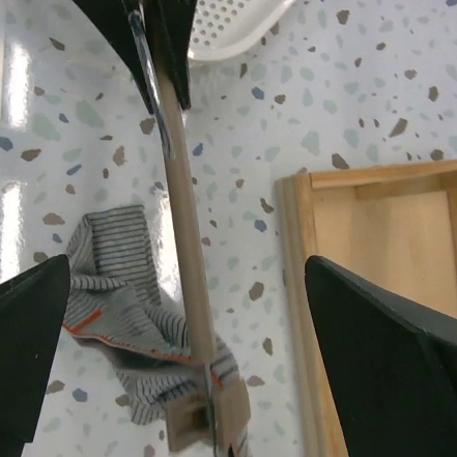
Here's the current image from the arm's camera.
Input: If I wanted my jaws lined up with the wooden tray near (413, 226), how far would I slide sideways?
Output: 0.266 m right
Input: How far should I advance the hand so its fingertips are level with the wooden tray?
Output: 0.217 m
